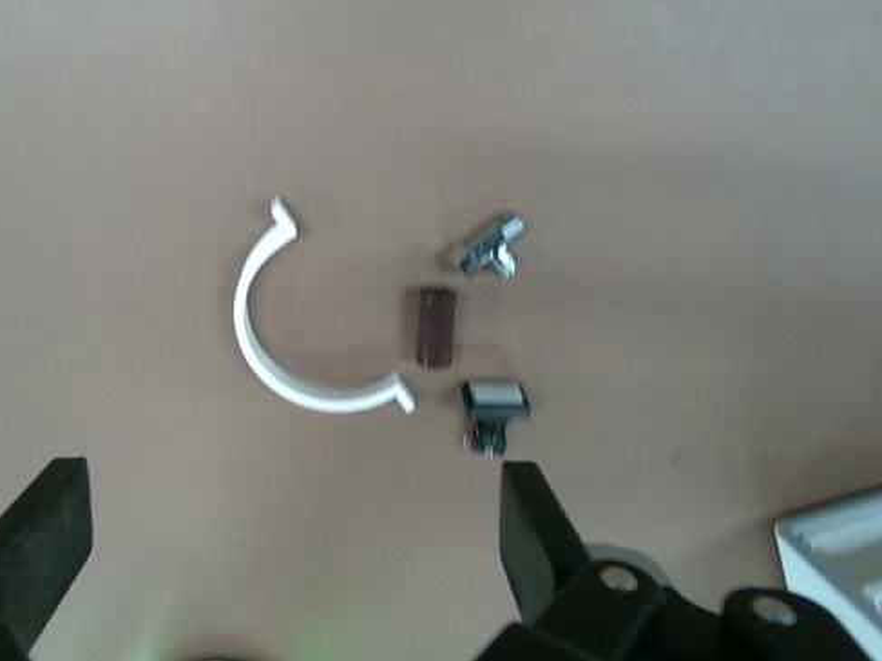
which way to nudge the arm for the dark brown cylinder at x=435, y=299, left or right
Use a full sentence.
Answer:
The dark brown cylinder at x=435, y=299 is positioned to the gripper's right.
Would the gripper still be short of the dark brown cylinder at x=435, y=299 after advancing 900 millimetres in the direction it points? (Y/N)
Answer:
N
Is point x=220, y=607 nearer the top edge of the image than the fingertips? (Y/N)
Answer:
N.
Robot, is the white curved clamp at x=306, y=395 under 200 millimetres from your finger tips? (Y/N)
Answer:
N
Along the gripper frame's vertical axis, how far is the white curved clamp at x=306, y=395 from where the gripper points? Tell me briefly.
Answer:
Shift 101 millimetres down.
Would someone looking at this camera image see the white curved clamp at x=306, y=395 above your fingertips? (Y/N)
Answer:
Y.
